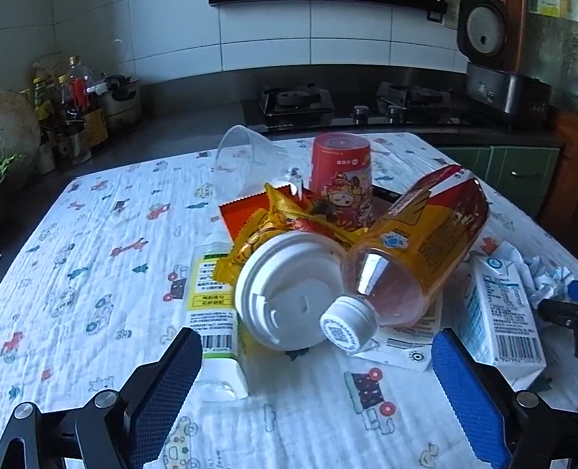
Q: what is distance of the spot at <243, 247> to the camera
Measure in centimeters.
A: 22.3 centimeters or so.
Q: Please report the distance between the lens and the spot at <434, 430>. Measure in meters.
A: Maybe 0.175 meters.
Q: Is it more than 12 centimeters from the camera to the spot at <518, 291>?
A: Yes.
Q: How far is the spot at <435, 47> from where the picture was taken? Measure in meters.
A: Around 1.103 meters.
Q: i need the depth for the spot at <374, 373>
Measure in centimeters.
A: 22.1 centimeters from the camera.
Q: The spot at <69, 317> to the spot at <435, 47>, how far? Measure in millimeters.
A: Just about 1473 millimeters.
